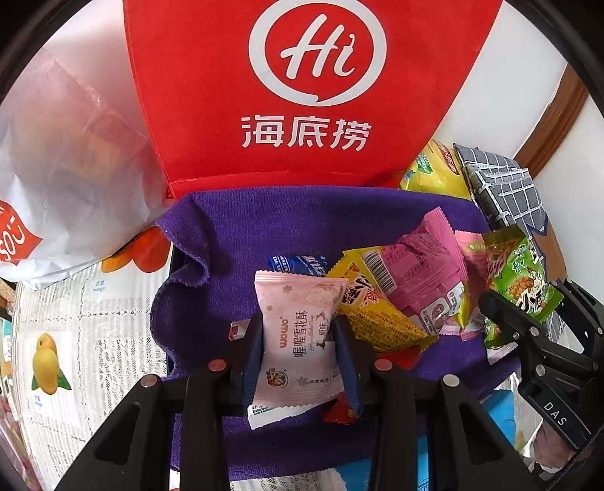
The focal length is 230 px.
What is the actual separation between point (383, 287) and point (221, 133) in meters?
0.16

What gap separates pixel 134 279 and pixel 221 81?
0.17 metres

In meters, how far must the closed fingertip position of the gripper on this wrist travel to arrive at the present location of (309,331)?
0.03

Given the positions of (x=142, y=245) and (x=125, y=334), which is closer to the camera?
(x=125, y=334)

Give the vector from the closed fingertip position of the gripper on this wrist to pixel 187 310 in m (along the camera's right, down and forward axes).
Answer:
(-0.071, -0.004, 0.005)

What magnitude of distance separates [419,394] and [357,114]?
0.17 metres

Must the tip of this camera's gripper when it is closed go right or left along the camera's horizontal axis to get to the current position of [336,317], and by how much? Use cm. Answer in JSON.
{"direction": "right", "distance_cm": 1.9}

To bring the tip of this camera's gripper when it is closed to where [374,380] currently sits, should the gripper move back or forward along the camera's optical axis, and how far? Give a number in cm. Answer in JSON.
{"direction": "back", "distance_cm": 6.0}

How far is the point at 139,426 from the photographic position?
42mm

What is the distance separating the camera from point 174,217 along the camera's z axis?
0.16 m

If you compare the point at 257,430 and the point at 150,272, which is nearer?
the point at 257,430

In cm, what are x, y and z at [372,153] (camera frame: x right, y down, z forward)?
(6.2, -9.0, 16.9)

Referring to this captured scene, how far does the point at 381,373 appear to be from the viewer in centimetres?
7.0

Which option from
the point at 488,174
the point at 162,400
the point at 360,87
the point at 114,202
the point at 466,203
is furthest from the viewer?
the point at 488,174

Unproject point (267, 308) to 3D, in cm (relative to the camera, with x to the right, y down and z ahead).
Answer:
(-1.5, 2.3, 11.5)

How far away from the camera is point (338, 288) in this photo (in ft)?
0.40

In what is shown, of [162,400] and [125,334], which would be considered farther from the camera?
[125,334]

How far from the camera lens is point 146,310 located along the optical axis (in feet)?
0.52

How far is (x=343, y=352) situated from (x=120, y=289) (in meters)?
0.19

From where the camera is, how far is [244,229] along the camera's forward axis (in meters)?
0.20

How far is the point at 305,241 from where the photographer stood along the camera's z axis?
0.20 metres

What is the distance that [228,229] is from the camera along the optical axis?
19.2 cm

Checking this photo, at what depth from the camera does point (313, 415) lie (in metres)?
0.13

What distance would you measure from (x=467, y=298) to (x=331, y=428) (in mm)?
141

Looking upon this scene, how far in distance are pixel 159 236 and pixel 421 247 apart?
8.93 inches

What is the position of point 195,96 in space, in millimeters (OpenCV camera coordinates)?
(-63, -102, 105)

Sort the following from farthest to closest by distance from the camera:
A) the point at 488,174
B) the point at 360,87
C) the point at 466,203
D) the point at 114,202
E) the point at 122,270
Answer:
1. the point at 488,174
2. the point at 466,203
3. the point at 122,270
4. the point at 114,202
5. the point at 360,87
